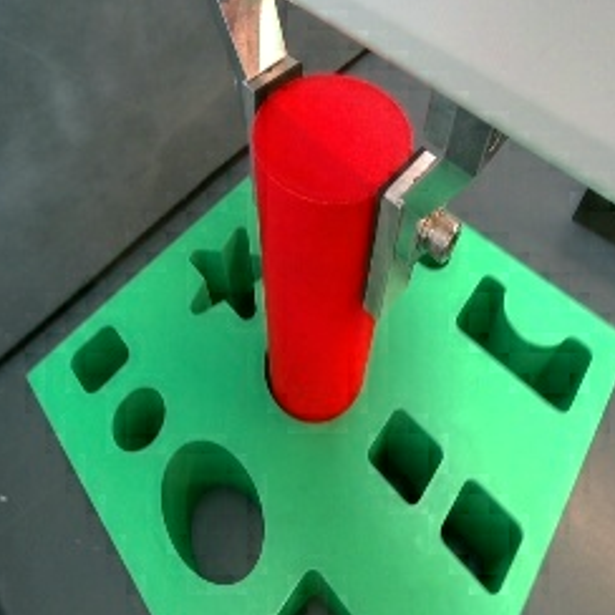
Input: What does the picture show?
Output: A metal gripper holds a red cylinder at a hole in a green board that has other holes of various shapes.
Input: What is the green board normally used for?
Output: Fitting shaped pieces into matching holes
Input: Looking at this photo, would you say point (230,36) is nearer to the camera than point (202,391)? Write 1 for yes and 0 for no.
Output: 1
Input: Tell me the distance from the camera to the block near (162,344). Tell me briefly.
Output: 21.6 cm.
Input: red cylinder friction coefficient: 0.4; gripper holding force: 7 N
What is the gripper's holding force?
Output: 7 N
